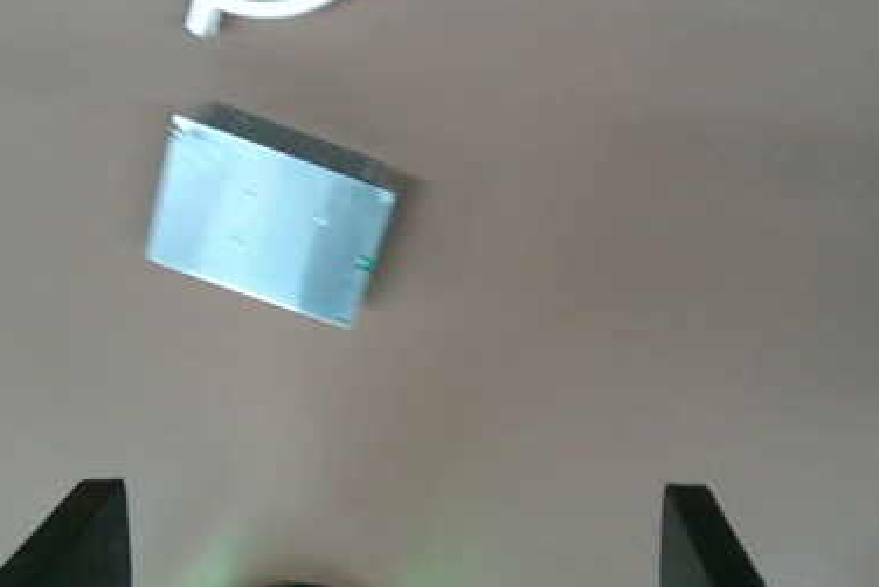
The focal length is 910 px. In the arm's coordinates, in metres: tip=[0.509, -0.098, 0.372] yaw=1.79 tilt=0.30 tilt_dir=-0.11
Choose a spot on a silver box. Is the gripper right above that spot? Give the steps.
Silver box: pixel (272, 218)
Where the gripper would land: (495, 59)
Offset right in the picture ≈ -0.129 m
Offset up in the picture ≈ -0.086 m
Picture right, in the arm's axes = (cos(yaw), sin(yaw)) = (cos(1.79), sin(1.79)) = (-0.217, 0.976)
Picture up, in the arm's axes = (-sin(yaw), cos(yaw)) = (-0.976, -0.217)
Move = offset right × picture right + offset up × picture up = -0.129 × (-0.217, 0.976) + (-0.086) × (-0.976, -0.217) = (0.112, -0.107) m
New position = tip + move = (0.509, -0.098) + (0.112, -0.107) = (0.621, -0.205) m
Distance to move = √(0.112² + (-0.107)²) = 0.155 m
Lined up (within 0.02 m)? 0.155 ≥ 0.02, so no
